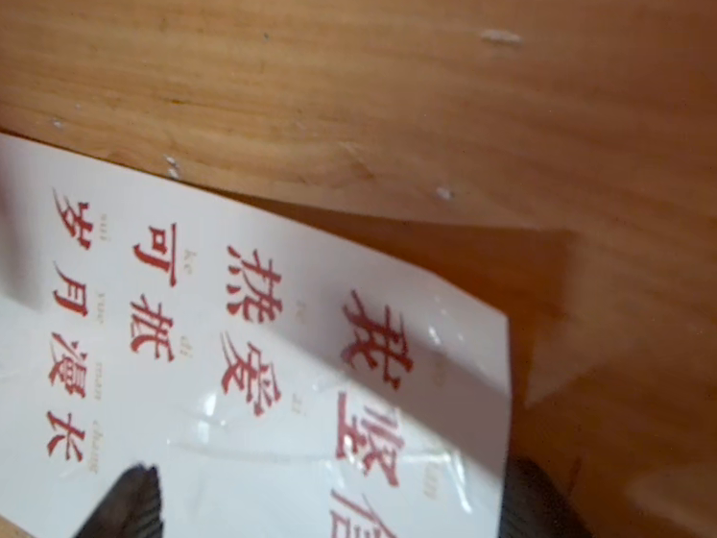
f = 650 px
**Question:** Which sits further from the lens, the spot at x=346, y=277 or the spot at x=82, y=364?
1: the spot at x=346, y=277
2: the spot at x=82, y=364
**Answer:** 2

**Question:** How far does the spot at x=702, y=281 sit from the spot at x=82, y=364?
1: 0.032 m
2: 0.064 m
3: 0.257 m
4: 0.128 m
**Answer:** 4

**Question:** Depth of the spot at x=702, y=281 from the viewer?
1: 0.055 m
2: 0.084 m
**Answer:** 2

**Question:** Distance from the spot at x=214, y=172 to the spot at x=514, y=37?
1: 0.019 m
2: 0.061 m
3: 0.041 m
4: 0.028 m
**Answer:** 2

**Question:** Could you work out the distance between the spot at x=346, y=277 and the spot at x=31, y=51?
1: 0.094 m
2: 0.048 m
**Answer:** 1

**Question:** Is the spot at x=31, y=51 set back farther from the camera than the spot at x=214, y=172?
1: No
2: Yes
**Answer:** 2

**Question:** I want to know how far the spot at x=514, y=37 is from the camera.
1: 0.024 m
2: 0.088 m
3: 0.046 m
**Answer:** 2

